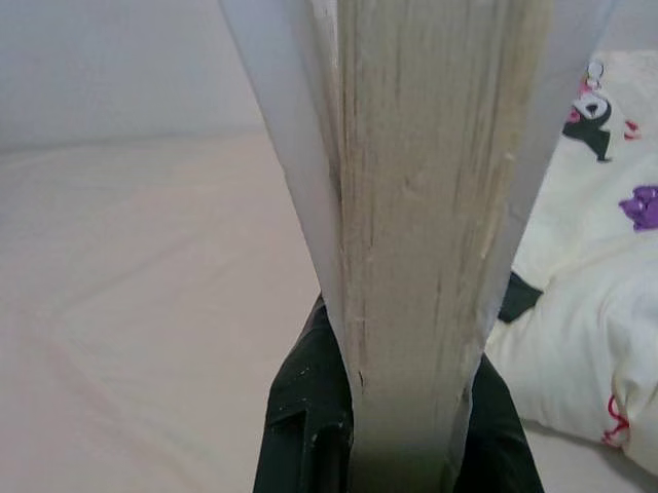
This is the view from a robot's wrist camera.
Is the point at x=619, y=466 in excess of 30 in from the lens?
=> No.
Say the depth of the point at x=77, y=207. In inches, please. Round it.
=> 30 in.
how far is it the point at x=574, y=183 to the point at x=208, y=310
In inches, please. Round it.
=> Looks like 19 in.
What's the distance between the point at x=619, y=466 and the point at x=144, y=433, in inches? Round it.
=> Around 16 in.
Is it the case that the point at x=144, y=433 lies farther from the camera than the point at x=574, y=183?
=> No.
